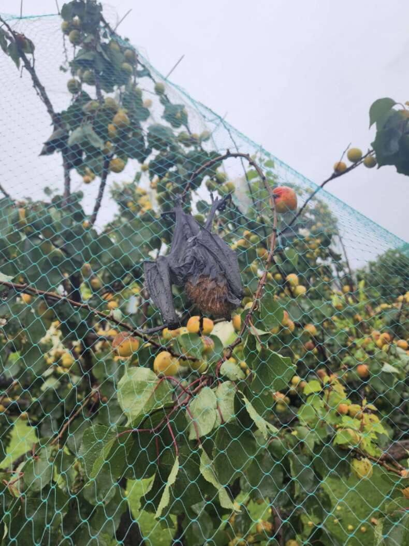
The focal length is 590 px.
> how far the cluster of yellow fruit at pixel (194, 364) from the bat at pixel (195, 269)
In meters, please. Roughly is fine. Digits only.
0.16
> Give me the direct distance from the spot at (49, 224) to the spot at (116, 364). In meters, please. Roughly is fine. Digits only.
0.34
> Where along the depth axis is the spot at (116, 364), counting from the camera? In meters, please. Roughly is fine. Digits only.
0.97
> Is the spot at (408, 156) further back in the scene than the cluster of yellow fruit at pixel (194, 364)?
Yes
> The bat is it farther from camera than the spot at (49, 224)?
No
> how far away is the spot at (50, 229) from the camera in this shot
In meters, please. Roughly is fine. Digits only.
1.16
> what's the real distance the spot at (408, 156) to the spot at (50, 229)
In meters, please. Roughly is fine. Digits only.
0.71
